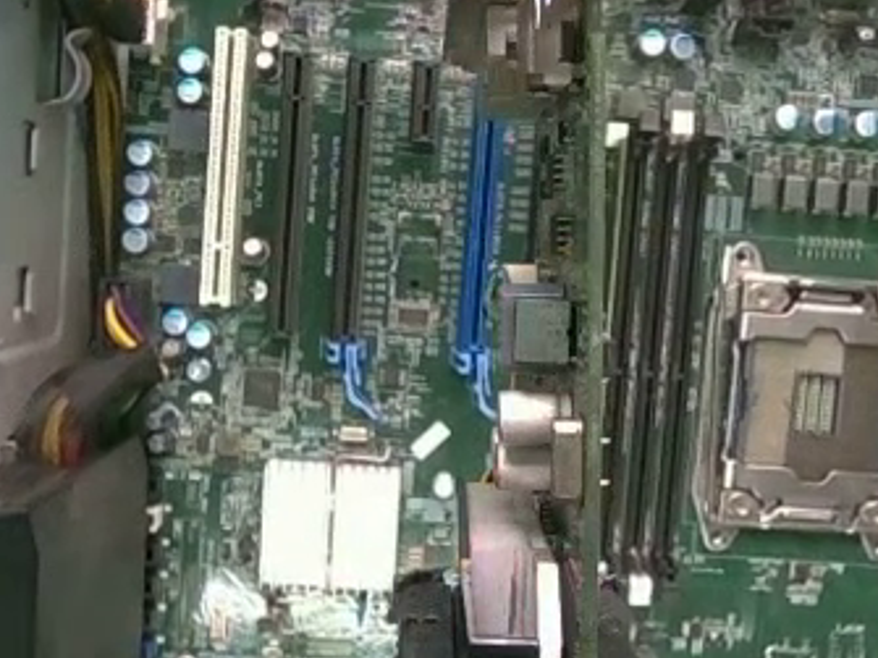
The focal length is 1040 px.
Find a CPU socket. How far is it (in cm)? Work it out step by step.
Location: (821, 365)
Endpoints: (804, 530), (824, 279)
Span in pixels = sqrt((824 - 804)^2 + (530 - 279)^2) = 252 px
Physical span ≈ 8.3 cm
Depth = focal length * physical span / span in pixels = 1040 * 8.3 / 252 = 34.3 cm
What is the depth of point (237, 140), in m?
0.32
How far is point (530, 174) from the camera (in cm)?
33.2
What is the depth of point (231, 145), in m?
0.32
